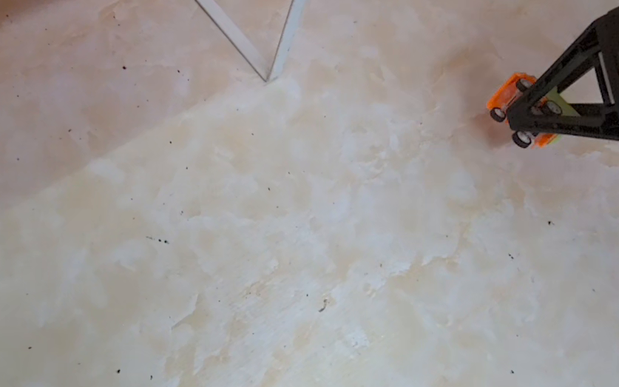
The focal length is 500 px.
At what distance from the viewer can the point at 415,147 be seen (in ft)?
1.28

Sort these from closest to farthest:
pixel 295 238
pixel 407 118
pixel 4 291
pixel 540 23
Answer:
pixel 4 291, pixel 295 238, pixel 407 118, pixel 540 23

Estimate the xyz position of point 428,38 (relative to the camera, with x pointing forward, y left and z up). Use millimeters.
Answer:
(451, -91, 115)

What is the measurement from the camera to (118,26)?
0.37 meters

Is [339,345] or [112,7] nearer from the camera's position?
[339,345]

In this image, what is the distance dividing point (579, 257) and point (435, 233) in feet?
0.34

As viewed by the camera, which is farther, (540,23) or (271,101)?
(540,23)

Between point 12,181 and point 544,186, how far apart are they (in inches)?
14.71

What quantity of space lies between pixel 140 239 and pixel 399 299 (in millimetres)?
168

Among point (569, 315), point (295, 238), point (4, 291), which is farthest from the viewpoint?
point (569, 315)

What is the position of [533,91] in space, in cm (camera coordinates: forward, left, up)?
(35.1, -13.5, 5.6)

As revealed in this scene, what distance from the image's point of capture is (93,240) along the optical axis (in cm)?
28.6

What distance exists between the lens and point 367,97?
40.2 centimetres

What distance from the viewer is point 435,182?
381mm

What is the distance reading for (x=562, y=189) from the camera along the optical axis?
41.0 cm

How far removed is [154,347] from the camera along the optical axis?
0.27m

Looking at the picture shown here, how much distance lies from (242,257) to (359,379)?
0.323ft

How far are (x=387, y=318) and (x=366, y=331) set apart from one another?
17 mm

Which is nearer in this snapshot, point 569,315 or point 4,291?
point 4,291

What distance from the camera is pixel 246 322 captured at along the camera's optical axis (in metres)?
0.29

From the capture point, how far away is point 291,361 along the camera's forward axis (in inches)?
11.28

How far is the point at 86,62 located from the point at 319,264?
212 mm

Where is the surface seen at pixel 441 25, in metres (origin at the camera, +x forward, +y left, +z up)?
(0.462, -0.103, 0.127)
